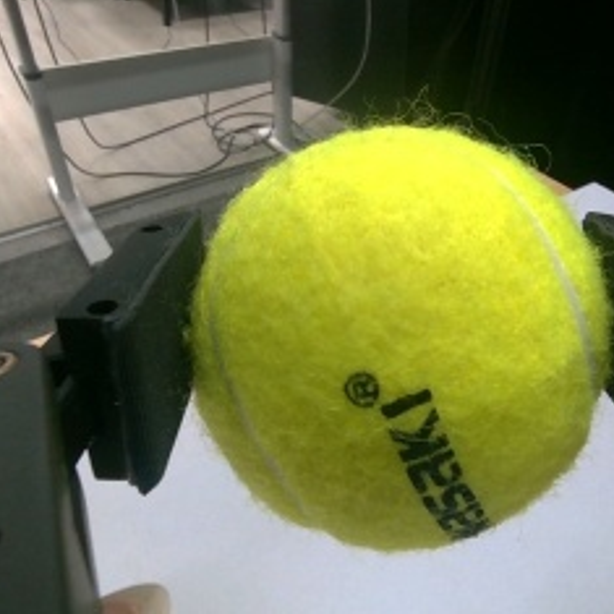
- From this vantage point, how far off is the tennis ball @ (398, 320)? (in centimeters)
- 7.7 cm
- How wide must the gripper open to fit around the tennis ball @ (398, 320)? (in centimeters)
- 6.6 cm
